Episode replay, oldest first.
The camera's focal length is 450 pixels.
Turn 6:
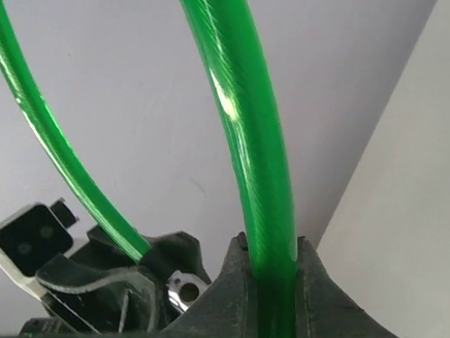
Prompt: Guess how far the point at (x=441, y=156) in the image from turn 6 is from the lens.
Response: 0.536 meters

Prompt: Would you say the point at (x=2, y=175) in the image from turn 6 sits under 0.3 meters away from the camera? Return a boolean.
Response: false

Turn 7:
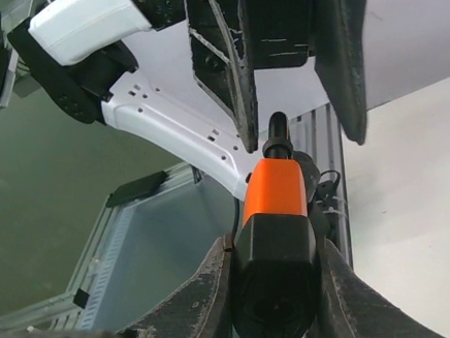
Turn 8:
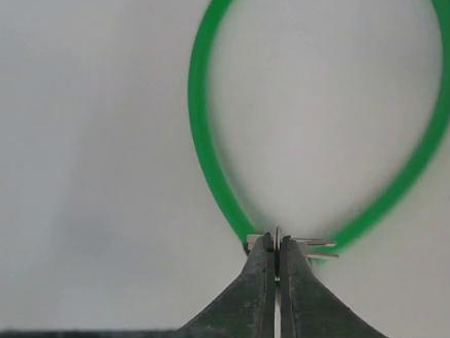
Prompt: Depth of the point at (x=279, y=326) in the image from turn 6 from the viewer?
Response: 0.078 meters

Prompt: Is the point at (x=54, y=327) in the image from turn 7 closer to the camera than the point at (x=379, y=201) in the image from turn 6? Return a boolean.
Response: false

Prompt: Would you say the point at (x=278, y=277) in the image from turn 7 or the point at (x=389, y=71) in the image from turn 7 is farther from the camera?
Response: the point at (x=389, y=71) in the image from turn 7

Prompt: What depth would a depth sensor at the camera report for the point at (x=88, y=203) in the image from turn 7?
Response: 1.432 meters

